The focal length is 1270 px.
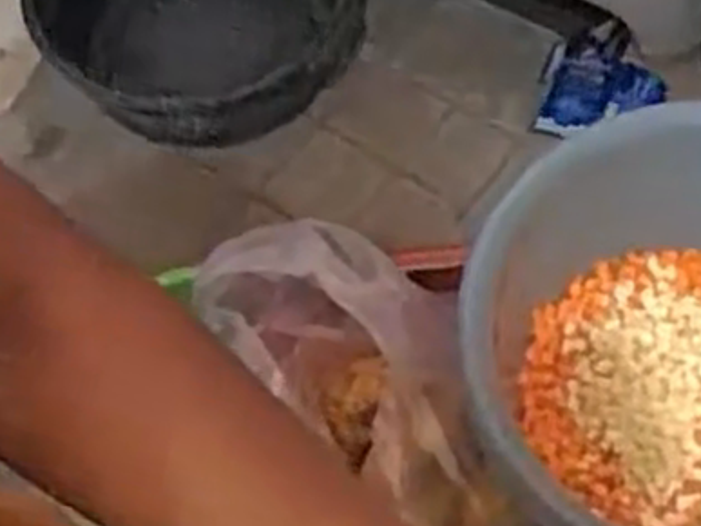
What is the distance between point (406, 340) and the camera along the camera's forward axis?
2.355 feet

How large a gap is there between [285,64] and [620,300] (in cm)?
87.6

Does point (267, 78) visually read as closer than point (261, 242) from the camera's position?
No

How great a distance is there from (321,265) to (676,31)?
0.958m

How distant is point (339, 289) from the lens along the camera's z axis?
28.66 inches

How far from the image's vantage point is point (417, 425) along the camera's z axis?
0.727 metres

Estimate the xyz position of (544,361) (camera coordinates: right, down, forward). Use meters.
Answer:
(0.126, 0.064, 0.822)

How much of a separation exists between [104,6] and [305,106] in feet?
0.936

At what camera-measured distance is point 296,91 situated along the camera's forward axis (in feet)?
5.340

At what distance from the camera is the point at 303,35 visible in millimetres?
1627

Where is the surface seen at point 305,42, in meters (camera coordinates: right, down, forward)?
(-0.057, -0.282, 1.628)

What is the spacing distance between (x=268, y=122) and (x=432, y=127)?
0.683 feet

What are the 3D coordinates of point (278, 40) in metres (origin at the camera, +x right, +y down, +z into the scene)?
(-0.092, -0.284, 1.632)

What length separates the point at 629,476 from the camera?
30.50 inches

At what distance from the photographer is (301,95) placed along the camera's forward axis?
162.7cm

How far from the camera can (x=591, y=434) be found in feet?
2.599

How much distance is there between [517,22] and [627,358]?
100.7 cm

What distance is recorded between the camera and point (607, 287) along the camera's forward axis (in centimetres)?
84.7

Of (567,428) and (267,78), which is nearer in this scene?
(567,428)

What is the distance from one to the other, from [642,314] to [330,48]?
86.6 cm
